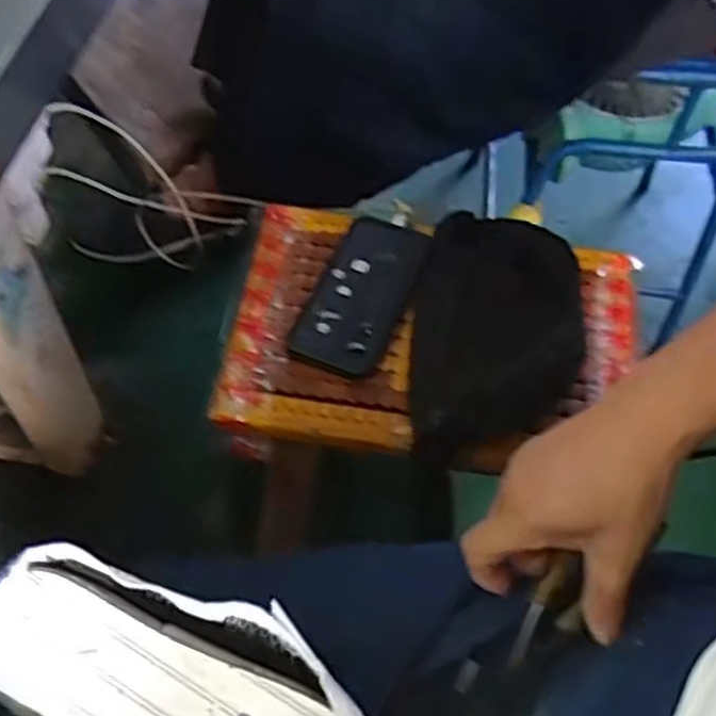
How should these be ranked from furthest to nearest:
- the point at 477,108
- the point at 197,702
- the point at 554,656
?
the point at 477,108 > the point at 554,656 > the point at 197,702

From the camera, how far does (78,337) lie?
1.275 meters

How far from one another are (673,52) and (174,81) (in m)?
0.867

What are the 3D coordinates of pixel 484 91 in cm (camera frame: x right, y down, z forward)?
(14.5, -30.8, 93.5)

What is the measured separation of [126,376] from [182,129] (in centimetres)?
45.0

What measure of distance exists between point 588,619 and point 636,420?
113 millimetres

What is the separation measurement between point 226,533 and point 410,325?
0.566 meters

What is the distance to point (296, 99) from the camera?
98.5 cm

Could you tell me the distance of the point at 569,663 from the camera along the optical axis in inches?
17.15

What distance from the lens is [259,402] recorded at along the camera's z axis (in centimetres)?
65.1

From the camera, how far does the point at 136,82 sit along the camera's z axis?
4.707 feet

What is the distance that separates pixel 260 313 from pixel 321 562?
268 millimetres

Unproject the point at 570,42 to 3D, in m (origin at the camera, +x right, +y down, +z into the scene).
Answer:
(0.226, -0.337, 0.871)

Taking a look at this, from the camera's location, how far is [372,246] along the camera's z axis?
718 mm

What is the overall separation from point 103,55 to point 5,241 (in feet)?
2.736

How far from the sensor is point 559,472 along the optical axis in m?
0.436

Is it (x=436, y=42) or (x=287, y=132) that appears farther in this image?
(x=287, y=132)

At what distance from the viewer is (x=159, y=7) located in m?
1.583

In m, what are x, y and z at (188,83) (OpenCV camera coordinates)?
(-0.301, -0.484, 1.407)

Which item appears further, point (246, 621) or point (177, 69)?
point (177, 69)

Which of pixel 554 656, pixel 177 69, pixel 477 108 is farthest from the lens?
pixel 177 69

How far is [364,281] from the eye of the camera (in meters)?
0.710

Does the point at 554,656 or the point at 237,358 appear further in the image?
the point at 237,358
